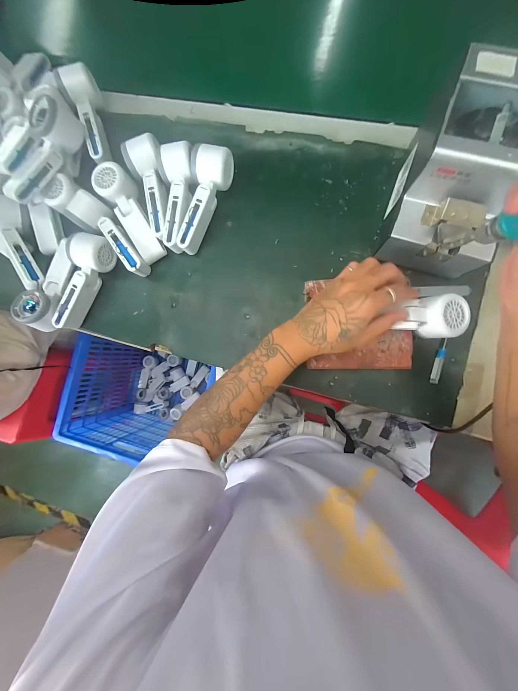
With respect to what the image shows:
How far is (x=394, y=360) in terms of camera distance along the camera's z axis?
1.175 ft

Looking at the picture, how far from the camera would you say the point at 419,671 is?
0.546 feet

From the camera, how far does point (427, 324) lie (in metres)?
0.34

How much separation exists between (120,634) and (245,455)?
0.34 metres

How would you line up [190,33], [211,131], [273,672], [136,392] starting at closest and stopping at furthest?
[273,672] → [211,131] → [190,33] → [136,392]

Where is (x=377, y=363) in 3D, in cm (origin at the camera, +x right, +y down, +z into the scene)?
(16.7, 2.6, 36.1)

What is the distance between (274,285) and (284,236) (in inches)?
3.19

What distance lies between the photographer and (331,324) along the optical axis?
301mm

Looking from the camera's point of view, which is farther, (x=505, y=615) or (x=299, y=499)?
(x=299, y=499)

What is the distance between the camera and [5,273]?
0.56 metres

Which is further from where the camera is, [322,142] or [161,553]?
[322,142]

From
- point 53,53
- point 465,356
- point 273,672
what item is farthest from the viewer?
point 53,53

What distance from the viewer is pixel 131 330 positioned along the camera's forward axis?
0.45 metres

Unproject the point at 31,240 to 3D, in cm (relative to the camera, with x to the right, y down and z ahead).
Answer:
(-40.3, -18.6, 45.5)

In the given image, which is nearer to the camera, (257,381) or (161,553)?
(161,553)

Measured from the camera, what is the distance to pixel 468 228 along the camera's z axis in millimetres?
298

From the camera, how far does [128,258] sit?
1.383ft

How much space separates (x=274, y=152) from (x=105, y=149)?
0.30 m

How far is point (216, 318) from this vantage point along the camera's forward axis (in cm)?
44.2

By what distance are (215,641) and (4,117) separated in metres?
0.78

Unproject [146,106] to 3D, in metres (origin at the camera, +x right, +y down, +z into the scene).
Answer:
(-0.201, -0.428, 0.460)

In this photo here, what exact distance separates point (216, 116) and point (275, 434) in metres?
0.60

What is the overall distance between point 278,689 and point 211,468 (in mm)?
196
